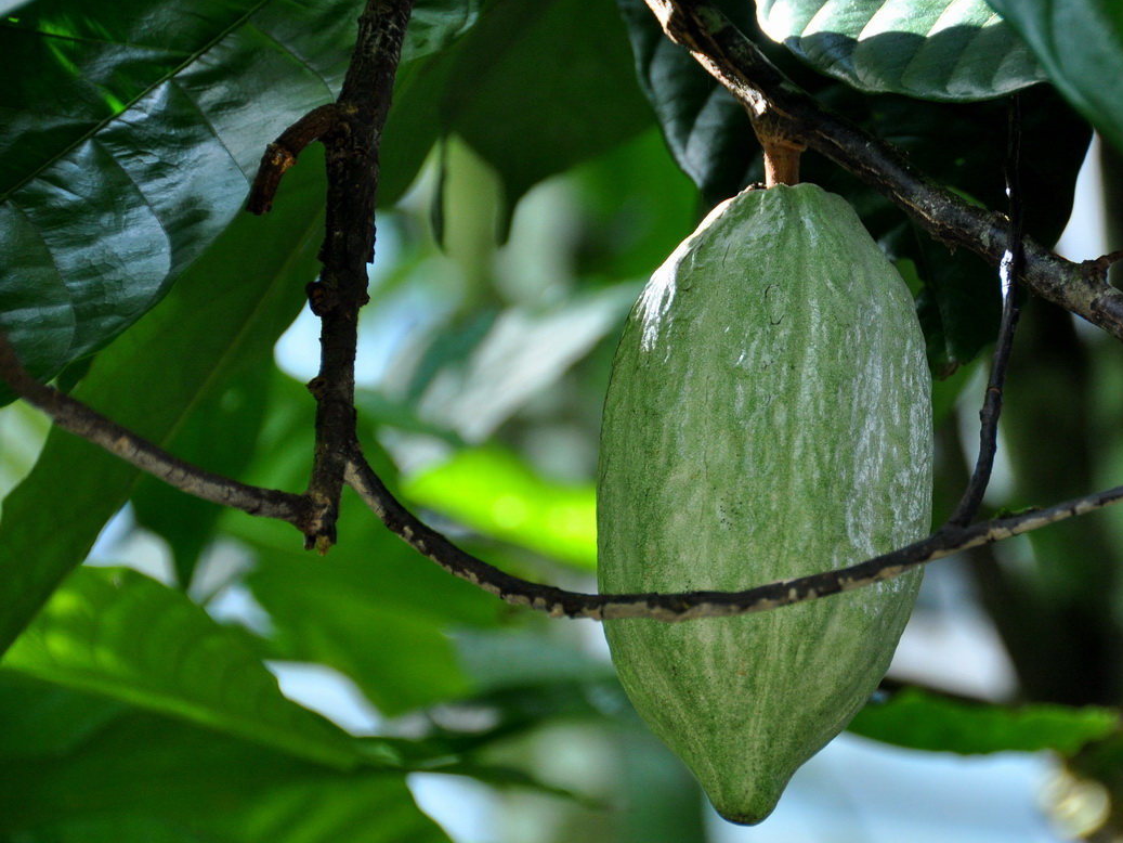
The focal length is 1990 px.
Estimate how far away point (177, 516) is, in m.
0.847
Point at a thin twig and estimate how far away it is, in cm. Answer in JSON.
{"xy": [787, 587], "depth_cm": 47.1}
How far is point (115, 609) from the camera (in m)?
0.812
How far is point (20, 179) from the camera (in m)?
0.581
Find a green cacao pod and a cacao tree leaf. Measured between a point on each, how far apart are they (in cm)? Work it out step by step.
Green cacao pod: pixel (761, 481), depth ~ 50.7 cm
Cacao tree leaf: pixel (981, 724), depth ~ 81.7 cm
Offset across the image ~ 14.3 cm
Depth offset = 81.7 - 50.7 = 31.0 cm
Total distance = sqrt(offset across the image**2 + depth offset**2) = sqrt(14.3**2 + 31.0**2) = 34.1 cm
